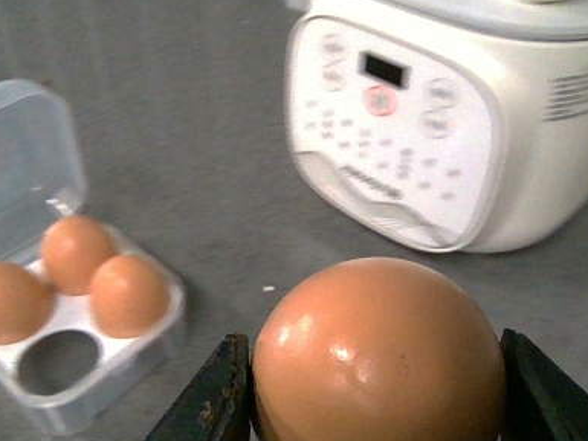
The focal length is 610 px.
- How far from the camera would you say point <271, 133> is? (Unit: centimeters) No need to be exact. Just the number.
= 52
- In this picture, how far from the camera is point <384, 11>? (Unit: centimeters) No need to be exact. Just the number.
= 31
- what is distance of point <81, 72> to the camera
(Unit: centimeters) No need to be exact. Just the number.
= 60
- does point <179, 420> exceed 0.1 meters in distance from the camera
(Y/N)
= N.
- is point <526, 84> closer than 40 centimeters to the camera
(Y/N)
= Y.
